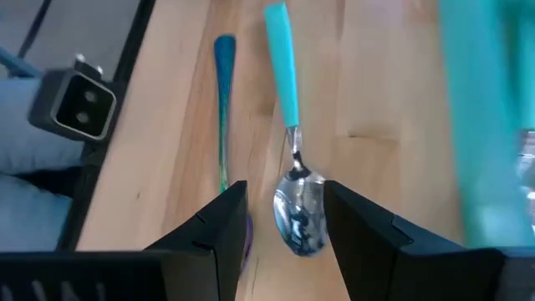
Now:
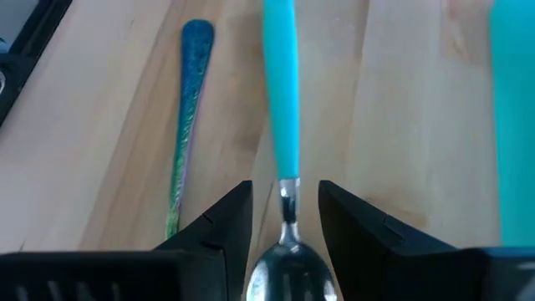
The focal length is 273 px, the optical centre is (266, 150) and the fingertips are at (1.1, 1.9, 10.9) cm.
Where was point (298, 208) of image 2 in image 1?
[302, 146]
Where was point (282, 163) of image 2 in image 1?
[287, 119]
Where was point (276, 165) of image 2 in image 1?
[283, 121]
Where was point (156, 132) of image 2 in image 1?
[206, 114]
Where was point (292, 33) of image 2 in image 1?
[287, 34]
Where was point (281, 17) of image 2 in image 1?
[277, 24]
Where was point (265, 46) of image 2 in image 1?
[269, 45]
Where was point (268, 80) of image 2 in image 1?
[274, 65]
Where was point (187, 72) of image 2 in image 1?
[221, 72]
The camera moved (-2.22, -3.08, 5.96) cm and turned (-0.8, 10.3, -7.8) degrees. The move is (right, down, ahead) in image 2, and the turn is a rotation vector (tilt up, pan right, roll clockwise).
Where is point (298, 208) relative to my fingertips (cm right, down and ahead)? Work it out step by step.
Match in image 1: (302, 146)
Lens distortion: small
Corrected for the turn = (302, 146) rotated by (0.8, -10.3, 7.8) degrees = (253, 144)
Shift in y = 144 − 208 = -64 px
Pixels from centre = 144 − 150 = -6 px
Depth = (focal length × move down − pixels from centre × move ahead) / shift = (273 × (-3.08) − (-6) × 5.96) / (-64) = (-840.84 − (-35.76)) / (-64) = -805.08 / (-64) = 12.6 cm
Right of the camera = (x − centre x) × depth / focal length = (298 − 266) × 12.6 / 273 = 1.5 cm
Down from the camera = (y − centre y) × depth / focal length = (208 − 150) × 12.6 / 273 = 2.7 cm
Offset = (right, down, depth) − fingertips = (1.5, 2.7, 12.6) − (1.1, 1.9, 10.9) = (0.4, 0.8, 1.7) cm
Would the fingertips close on that exact spot? maybe
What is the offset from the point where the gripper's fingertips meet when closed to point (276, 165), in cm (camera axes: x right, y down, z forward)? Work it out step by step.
Match in image 1: (283, 121)
Lens distortion: small
Corrected for the turn = (283, 121) rotated by (0.8, -10.3, 7.8) degrees = (238, 116)
Shift in y = 116 − 165 = -49 px
Pixels from centre = 116 − 150 = -34 px
Depth = (focal length × move down − pixels from centre × move ahead) / shift = (273 × (-3.08) − (-34) × 5.96) / (-49) = (-840.84 − (-202.64)) / (-49) = -638.2 / (-49) = 13.0 cm
Right of the camera = (x − centre x) × depth / focal length = (276 − 266) × 13.0 / 273 = 0.5 cm
Down from the camera = (y − centre y) × depth / focal length = (165 − 150) × 13.0 / 273 = 0.7 cm
Offset = (right, down, depth) − fingertips = (0.5, 0.7, 13.0) − (1.1, 1.9, 10.9) = (-0.6, -1.2, 2.1) cm
Would the fingertips close on that exact spot? no
